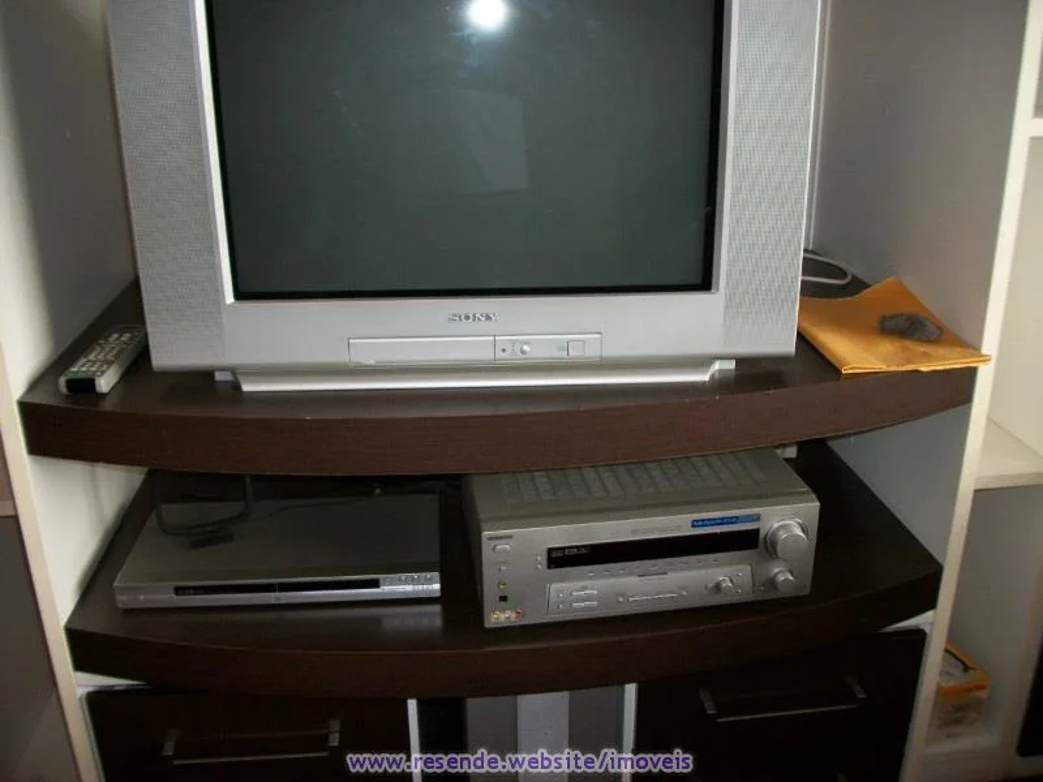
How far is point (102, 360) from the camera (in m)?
1.214
